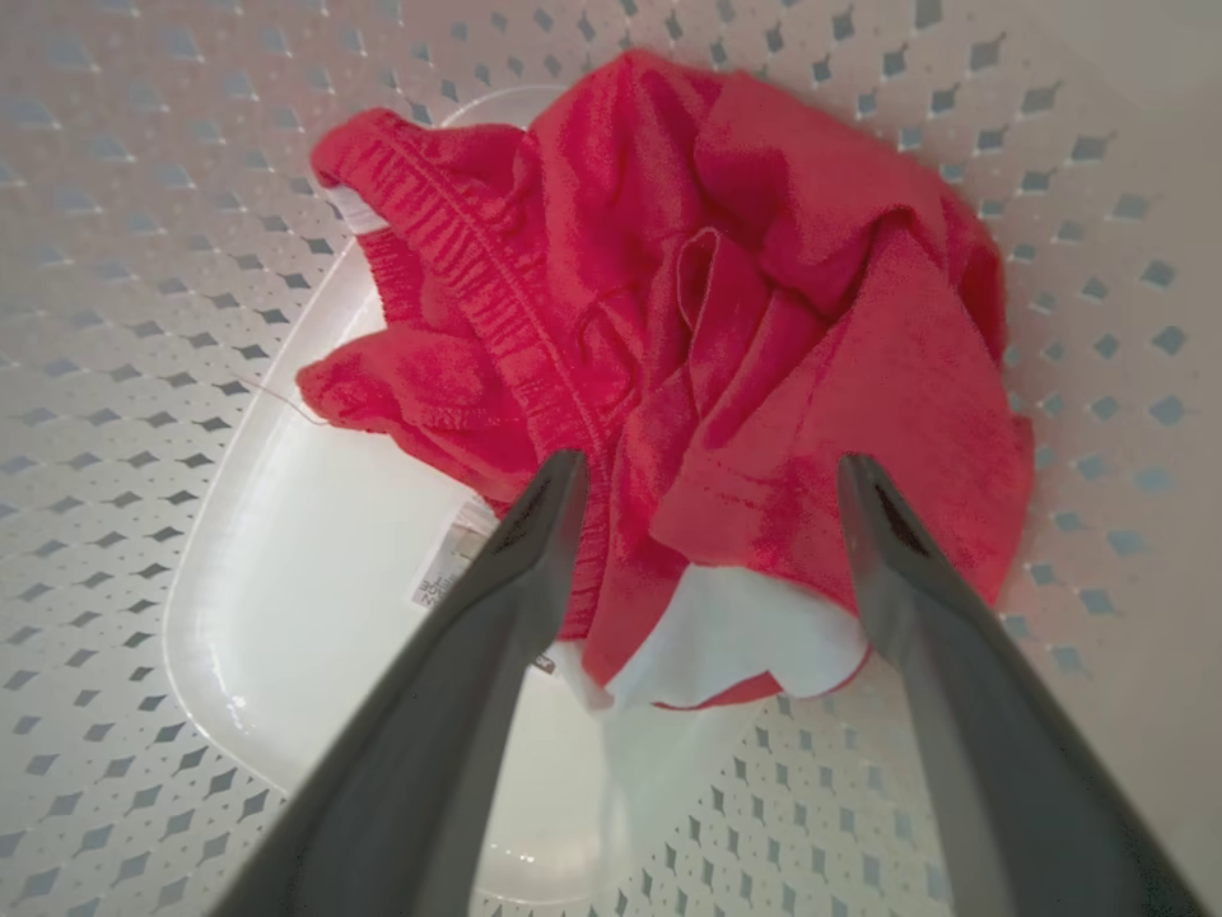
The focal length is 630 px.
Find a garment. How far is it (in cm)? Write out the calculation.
Location: (745, 293)
Edges: (604, 65), (717, 706)
Size in pixels = sqrt((717 - 604)^2 + (706 - 65)^2) = 651 px
Physical size: about 15.9 cm
Depth = focal length * physical size / size in pixels = 630 * 15.9 / 651 = 15.4 cm
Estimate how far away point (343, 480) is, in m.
0.21
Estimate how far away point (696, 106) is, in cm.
15.3
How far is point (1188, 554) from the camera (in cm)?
11.0
